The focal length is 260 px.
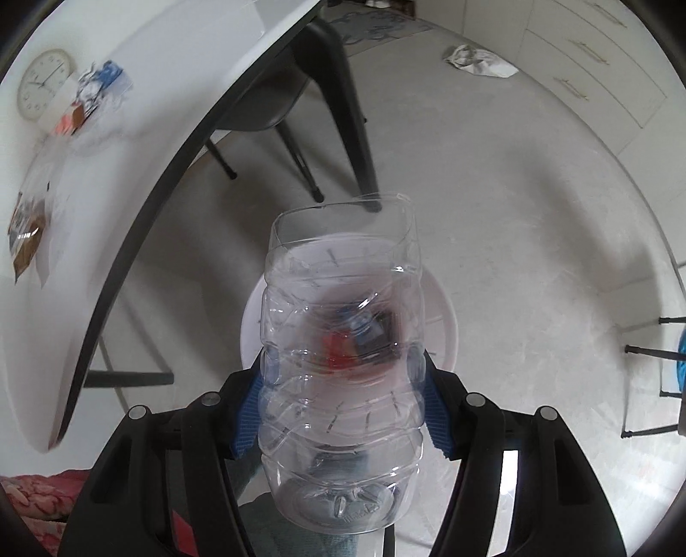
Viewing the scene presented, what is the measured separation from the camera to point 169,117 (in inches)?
3.92

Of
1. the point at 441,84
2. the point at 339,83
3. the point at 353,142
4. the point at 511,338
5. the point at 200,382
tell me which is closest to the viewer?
the point at 339,83

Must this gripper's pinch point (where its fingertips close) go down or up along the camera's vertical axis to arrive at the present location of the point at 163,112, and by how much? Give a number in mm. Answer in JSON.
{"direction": "up", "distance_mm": 136}

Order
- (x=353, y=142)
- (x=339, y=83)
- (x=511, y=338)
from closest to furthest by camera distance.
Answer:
(x=339, y=83), (x=353, y=142), (x=511, y=338)

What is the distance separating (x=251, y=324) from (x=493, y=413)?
0.929ft

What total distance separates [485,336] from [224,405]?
0.804 metres

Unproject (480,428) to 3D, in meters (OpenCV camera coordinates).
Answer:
(0.040, 0.043, 0.061)

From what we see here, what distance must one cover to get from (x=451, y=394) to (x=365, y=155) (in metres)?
0.567

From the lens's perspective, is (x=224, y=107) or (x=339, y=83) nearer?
(x=224, y=107)

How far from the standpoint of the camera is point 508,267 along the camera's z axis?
0.739 meters

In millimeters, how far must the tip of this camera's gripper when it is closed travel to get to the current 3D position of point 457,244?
764

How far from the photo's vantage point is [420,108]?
91.7 cm

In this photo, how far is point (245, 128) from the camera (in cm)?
50.9

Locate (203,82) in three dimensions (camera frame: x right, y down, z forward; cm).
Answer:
(-7.9, -11.4, 10.2)

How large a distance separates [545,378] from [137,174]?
1.024m

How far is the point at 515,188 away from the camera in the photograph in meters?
0.785

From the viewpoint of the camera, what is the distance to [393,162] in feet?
2.875

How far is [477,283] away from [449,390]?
76.5cm

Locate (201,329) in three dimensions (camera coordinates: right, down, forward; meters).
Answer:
(-0.522, 0.173, 0.869)

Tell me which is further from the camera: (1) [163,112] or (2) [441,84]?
(2) [441,84]

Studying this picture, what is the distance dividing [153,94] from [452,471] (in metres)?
1.032

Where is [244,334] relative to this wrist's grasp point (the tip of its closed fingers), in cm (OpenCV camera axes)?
(-12.0, 2.6, 17.0)

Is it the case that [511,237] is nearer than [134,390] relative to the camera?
Yes

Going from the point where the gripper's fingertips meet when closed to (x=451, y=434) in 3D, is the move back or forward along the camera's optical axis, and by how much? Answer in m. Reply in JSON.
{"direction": "back", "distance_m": 0.063}

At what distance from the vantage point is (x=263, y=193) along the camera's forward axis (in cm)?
94.0

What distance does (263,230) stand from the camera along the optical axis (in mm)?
905

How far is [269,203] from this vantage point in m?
0.924
